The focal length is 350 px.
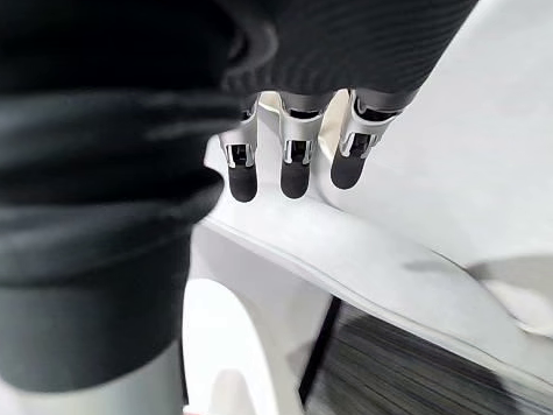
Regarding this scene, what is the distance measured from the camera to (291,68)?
0.070m

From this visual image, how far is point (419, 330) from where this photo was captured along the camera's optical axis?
304mm

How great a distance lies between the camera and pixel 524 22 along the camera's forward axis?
1.144 ft

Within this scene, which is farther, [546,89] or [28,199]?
[546,89]

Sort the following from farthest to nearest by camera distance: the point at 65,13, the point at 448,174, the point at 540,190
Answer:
the point at 448,174 → the point at 540,190 → the point at 65,13

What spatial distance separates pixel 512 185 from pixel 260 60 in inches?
12.75

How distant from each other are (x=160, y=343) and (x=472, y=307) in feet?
1.099

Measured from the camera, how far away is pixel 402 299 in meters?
0.299

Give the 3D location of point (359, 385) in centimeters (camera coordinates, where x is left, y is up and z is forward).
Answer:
(-19.4, -42.0, 82.2)

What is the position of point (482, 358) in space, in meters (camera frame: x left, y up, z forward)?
(-0.196, -0.144, 0.333)

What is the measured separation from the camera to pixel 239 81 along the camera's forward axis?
0.228 ft

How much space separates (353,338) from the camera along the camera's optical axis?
885 mm

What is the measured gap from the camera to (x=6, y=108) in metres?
0.038

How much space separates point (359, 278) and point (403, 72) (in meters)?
0.246

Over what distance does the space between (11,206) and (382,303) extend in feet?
0.963

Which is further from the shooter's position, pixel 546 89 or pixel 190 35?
pixel 546 89

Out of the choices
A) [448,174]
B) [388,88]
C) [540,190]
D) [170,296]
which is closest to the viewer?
[170,296]

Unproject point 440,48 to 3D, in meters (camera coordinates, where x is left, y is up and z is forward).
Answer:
(-0.035, 0.034, 0.075)

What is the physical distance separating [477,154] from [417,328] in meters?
0.176

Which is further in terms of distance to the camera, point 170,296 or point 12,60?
point 170,296

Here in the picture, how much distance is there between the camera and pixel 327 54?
0.067m

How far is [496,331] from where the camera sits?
32.6 centimetres

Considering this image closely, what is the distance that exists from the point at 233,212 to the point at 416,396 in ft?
1.967
